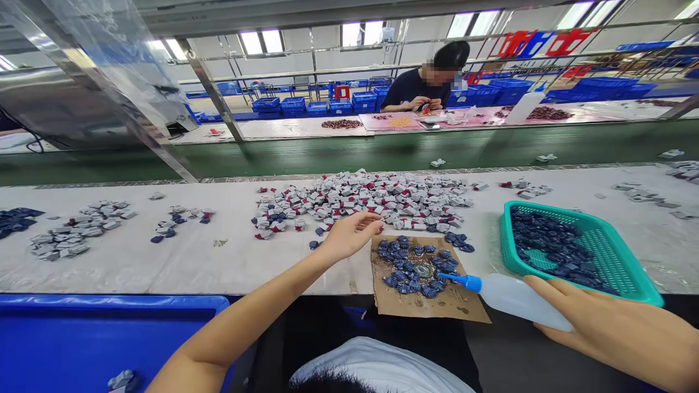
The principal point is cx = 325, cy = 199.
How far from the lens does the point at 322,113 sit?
3.410 meters

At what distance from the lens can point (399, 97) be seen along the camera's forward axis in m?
1.188

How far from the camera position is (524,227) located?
368 millimetres

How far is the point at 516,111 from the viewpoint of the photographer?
0.803 metres

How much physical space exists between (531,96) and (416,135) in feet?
1.582

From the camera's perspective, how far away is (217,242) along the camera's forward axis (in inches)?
15.76

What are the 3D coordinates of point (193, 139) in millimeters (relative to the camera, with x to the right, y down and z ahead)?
(-737, -444, 963)

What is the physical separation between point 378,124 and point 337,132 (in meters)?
0.250

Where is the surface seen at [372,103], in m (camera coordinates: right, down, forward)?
(0.881, -2.385, 3.253)

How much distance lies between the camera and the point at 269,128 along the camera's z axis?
3.357 ft

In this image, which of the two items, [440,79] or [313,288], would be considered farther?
[440,79]

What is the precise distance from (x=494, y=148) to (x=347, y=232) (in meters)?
0.959

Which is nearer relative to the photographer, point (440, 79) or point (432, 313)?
point (432, 313)

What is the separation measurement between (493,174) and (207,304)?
0.831 meters

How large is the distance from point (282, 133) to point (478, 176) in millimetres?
906

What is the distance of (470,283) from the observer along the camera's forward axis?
25.6cm

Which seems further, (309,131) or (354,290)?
(309,131)

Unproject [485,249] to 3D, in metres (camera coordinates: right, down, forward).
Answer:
(0.325, 0.135, 0.351)

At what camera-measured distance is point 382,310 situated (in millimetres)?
271

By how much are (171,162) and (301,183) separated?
0.405 m

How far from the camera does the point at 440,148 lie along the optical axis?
0.796 m
